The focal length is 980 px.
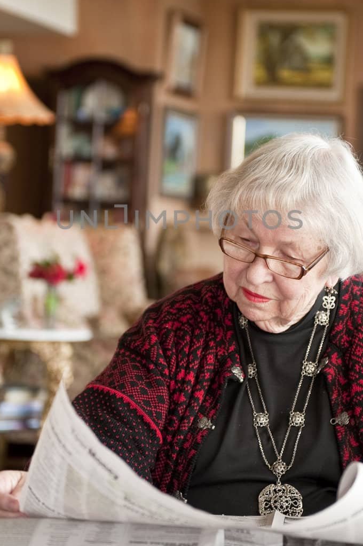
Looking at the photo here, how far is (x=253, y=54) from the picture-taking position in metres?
7.39

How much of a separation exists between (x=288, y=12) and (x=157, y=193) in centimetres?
173

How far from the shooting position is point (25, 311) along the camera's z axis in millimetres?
4570

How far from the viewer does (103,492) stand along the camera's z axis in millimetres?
1072

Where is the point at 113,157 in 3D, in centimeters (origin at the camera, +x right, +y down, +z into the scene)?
(-48, -82, 694)

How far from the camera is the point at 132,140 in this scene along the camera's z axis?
6.84 meters

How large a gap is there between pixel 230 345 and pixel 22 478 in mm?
451

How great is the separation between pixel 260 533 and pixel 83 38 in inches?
250

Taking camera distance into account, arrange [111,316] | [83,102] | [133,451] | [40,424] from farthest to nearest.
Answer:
[83,102] > [111,316] > [40,424] > [133,451]

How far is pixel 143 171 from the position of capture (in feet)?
22.3

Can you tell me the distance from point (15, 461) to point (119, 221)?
2.61 meters

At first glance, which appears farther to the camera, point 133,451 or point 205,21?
point 205,21

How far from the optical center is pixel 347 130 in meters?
7.30

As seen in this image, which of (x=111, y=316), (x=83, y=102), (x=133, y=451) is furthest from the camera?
(x=83, y=102)

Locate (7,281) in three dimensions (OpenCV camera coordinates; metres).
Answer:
(-0.81, 0.04, 4.57)

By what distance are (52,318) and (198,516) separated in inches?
131

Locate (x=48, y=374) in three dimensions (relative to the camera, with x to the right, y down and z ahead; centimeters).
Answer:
(-58, 44, 432)

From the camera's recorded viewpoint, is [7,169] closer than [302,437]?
No

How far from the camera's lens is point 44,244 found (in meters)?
4.90

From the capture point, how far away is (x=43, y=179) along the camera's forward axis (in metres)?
7.51

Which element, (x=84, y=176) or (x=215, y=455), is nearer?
(x=215, y=455)

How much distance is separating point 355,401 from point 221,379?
0.69ft

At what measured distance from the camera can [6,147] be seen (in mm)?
5950
